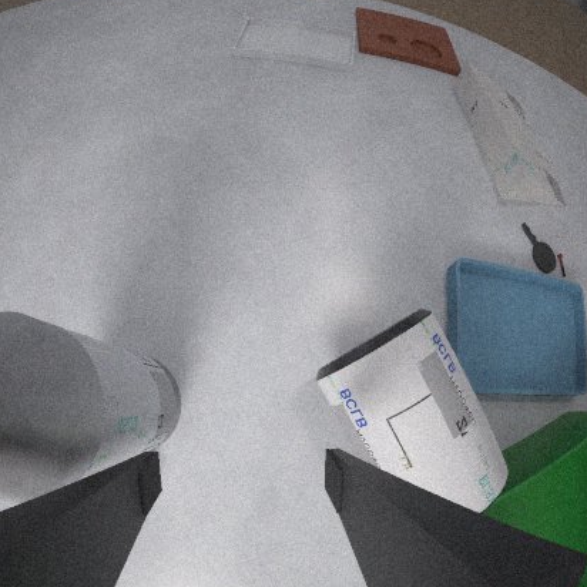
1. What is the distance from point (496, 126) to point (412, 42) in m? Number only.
0.15
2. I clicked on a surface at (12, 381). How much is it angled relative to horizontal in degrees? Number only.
62
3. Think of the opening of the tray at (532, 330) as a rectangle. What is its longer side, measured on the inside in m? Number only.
0.13
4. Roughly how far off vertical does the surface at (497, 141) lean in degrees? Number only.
0
